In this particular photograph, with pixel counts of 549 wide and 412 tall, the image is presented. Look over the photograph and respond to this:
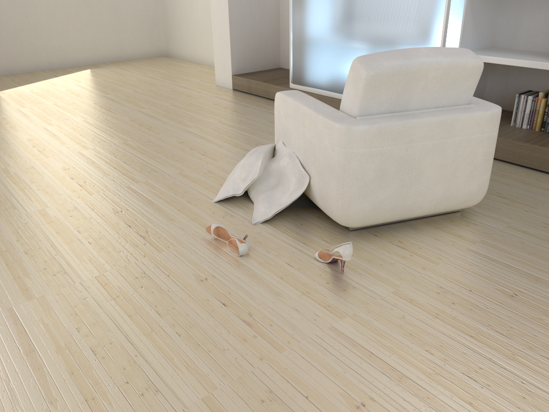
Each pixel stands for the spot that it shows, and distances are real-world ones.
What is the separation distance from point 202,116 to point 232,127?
1.66ft

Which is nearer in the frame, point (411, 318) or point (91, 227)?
point (411, 318)

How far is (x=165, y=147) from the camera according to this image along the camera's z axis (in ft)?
12.6

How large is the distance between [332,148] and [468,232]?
0.83 metres

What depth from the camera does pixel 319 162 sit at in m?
2.46

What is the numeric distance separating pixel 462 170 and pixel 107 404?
1887 millimetres

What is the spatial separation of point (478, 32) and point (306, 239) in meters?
2.40

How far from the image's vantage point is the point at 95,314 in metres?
1.94

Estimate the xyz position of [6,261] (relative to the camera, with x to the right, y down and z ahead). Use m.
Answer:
(-1.25, 0.26, 2.32)

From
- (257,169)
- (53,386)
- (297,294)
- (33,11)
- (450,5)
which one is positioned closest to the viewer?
(53,386)

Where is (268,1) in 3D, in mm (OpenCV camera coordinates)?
(-71, -2292, 5651)

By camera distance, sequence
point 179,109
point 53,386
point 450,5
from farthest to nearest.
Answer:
point 179,109, point 450,5, point 53,386

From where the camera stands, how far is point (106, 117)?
185 inches

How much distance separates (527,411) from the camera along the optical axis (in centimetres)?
149

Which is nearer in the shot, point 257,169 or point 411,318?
point 411,318

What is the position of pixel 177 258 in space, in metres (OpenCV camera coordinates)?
(-0.45, 0.24, 2.32)

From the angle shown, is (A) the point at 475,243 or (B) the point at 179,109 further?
(B) the point at 179,109

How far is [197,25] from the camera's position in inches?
286

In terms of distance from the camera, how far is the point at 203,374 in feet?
5.39

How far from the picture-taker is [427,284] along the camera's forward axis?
210cm

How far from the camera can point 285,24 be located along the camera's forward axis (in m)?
5.77

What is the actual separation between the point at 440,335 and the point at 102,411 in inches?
45.9

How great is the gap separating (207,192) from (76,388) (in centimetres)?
159
